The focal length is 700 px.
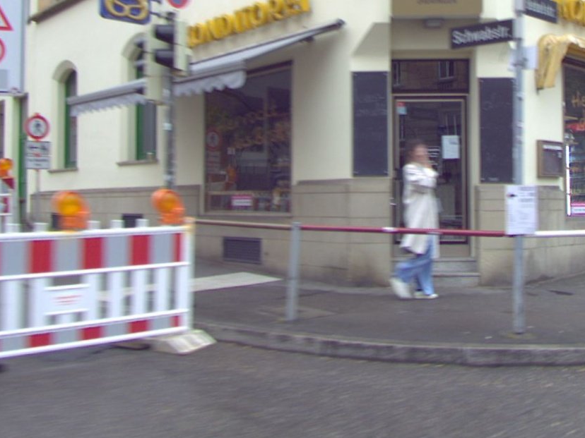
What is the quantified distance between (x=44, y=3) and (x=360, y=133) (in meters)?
11.1

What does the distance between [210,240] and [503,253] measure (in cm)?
469

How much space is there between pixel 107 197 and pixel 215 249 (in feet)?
12.9

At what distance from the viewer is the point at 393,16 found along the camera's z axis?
8745 mm

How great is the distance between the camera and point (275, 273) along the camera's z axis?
383 inches

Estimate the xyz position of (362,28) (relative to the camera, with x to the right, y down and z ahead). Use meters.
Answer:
(0.89, -2.31, 8.63)

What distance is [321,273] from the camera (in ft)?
30.2

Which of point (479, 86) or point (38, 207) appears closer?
point (479, 86)

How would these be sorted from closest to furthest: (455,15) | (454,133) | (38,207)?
1. (455,15)
2. (454,133)
3. (38,207)

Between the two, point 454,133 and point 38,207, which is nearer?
point 454,133

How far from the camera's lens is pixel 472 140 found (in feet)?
29.9

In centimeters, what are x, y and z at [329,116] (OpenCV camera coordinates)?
(50, -130, 917)

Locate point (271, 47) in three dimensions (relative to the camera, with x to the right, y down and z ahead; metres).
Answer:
(-0.27, -2.21, 9.26)

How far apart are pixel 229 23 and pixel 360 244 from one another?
405cm

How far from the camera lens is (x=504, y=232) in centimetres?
605

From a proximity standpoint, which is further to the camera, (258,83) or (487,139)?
(258,83)

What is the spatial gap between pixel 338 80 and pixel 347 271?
2375 mm

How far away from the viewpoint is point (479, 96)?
8658mm

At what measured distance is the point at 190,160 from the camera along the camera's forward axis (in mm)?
11879

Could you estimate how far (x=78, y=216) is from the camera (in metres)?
15.1

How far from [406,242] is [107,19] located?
9.19 m

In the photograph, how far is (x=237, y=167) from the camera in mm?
12014

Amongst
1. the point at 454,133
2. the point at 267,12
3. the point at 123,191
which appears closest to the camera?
the point at 454,133
